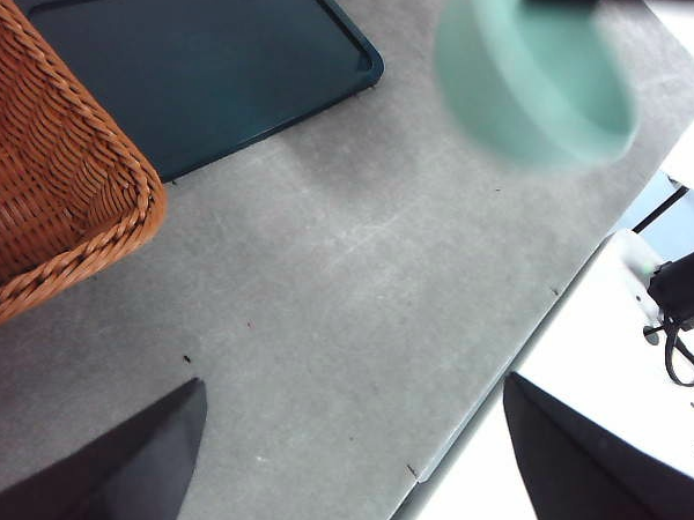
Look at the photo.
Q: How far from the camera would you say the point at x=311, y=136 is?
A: 42.9 centimetres
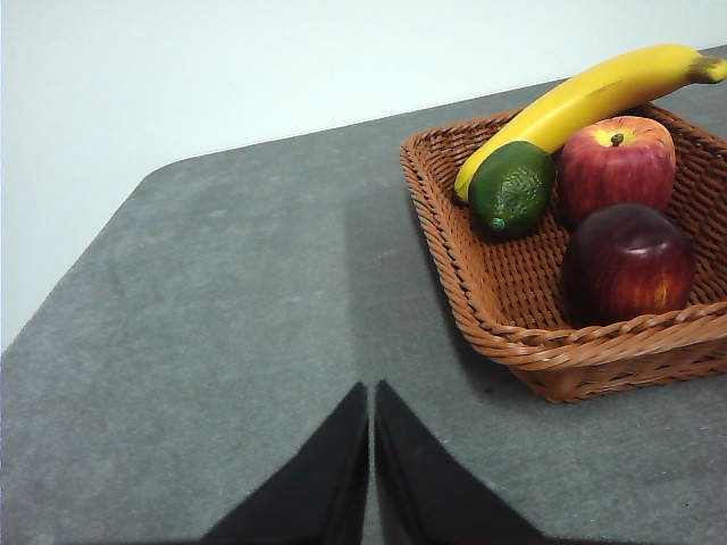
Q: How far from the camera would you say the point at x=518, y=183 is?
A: 34.2 centimetres
